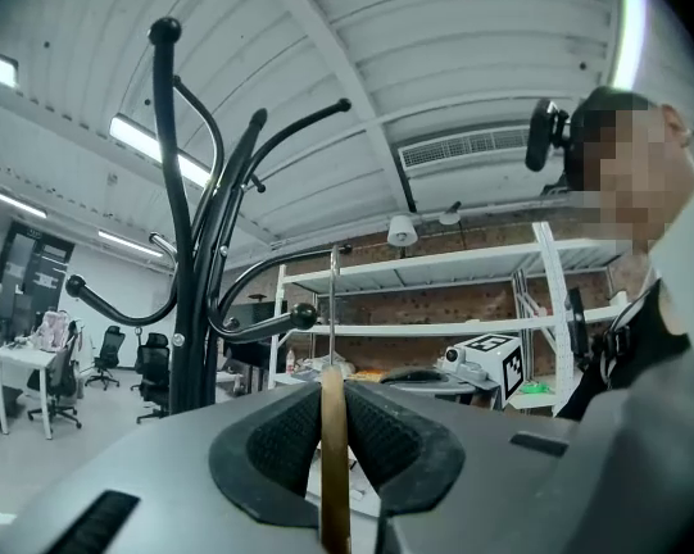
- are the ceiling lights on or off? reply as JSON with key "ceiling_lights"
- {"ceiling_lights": "on"}
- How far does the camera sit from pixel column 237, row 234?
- 265 cm.
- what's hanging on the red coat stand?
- The coat stand is black, not red, and nothing appears to be hanging on it.
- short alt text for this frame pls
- Gripper view of a coat stand in a workshop office
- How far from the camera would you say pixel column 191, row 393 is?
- 13 cm.
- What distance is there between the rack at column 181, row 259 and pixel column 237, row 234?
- 300 cm.
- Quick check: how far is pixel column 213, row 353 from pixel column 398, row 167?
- 190 cm.
